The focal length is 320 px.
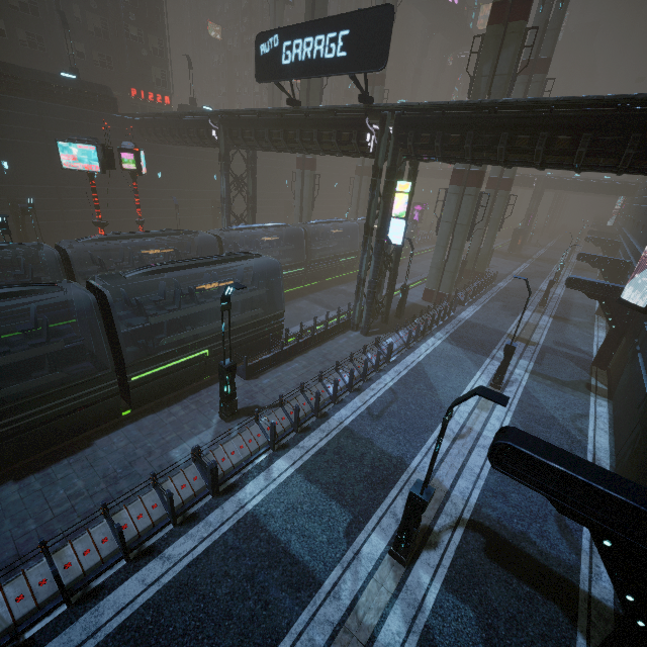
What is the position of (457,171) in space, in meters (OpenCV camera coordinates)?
(9.55, -10.85, 23.06)

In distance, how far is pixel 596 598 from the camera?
8.20 metres

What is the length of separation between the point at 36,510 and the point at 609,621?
14921mm

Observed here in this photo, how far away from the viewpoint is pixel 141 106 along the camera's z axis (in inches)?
1556

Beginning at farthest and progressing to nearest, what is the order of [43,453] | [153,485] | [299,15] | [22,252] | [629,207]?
[299,15] → [629,207] → [22,252] → [43,453] → [153,485]

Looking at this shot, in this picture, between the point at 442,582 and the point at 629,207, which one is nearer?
the point at 442,582

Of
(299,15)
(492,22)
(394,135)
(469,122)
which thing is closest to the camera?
(469,122)

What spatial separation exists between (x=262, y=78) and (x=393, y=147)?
7.62 m

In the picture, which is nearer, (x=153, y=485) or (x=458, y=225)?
(x=153, y=485)

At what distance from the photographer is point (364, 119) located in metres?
16.0

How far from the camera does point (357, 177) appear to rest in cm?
3975

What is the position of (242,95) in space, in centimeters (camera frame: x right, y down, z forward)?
(-1840, -5153, 7312)

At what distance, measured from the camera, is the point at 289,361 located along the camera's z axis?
1692cm

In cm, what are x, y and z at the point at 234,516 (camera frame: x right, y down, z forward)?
(-256, 550, 924)

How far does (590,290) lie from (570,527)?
46.9 ft

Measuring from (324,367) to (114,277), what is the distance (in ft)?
43.5

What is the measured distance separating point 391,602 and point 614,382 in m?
17.4

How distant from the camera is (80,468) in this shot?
1015 centimetres

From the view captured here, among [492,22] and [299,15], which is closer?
[492,22]

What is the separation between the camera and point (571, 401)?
52.5 ft

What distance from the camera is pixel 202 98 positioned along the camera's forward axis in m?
78.2

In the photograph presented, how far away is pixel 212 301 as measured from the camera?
1466 cm

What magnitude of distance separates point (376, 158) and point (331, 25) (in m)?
5.62
